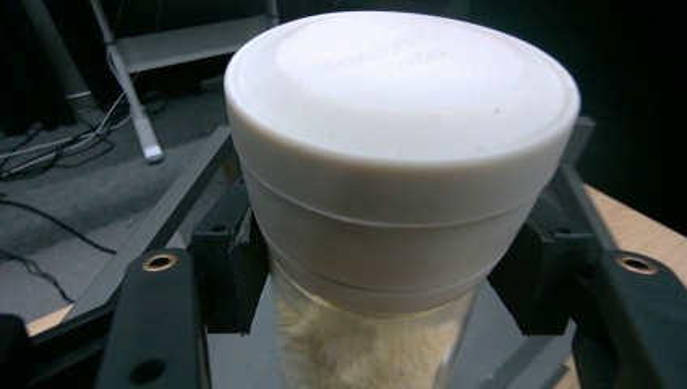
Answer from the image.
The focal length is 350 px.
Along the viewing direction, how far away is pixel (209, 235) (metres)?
0.08

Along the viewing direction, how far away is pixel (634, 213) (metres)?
0.41

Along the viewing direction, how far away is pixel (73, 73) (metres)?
1.76

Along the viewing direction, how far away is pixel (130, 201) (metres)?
1.35

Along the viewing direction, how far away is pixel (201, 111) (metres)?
1.91

